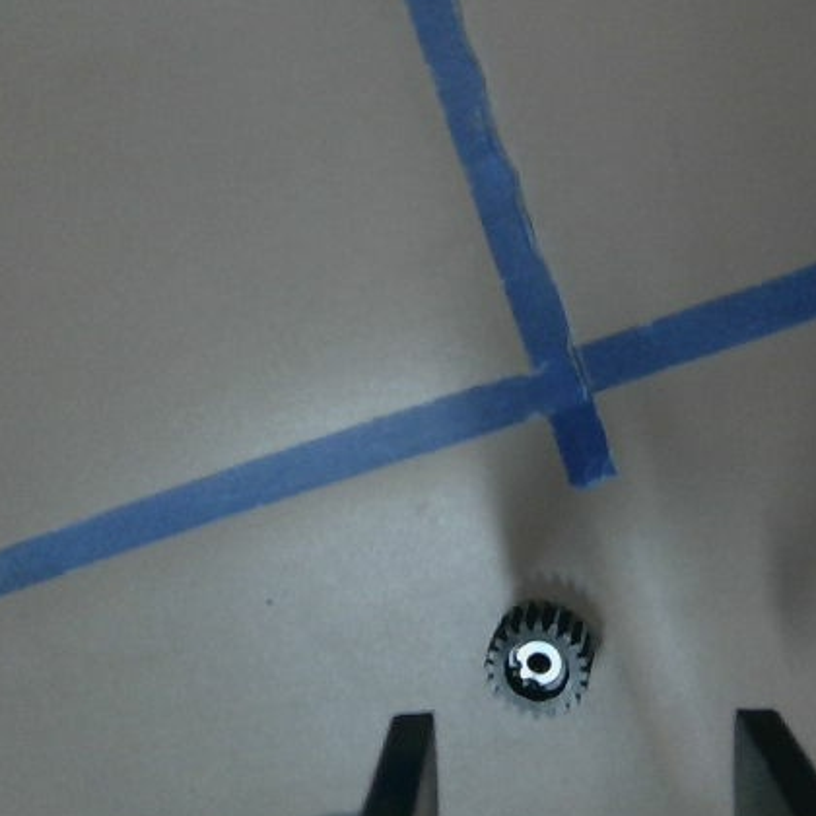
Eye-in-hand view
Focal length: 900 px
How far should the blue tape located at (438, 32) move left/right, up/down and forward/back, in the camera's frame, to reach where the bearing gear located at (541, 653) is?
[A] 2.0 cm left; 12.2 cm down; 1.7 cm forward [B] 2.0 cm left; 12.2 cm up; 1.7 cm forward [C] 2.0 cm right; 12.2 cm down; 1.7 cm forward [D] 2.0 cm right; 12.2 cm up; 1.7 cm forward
C
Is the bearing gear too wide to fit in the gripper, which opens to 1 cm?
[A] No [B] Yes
B
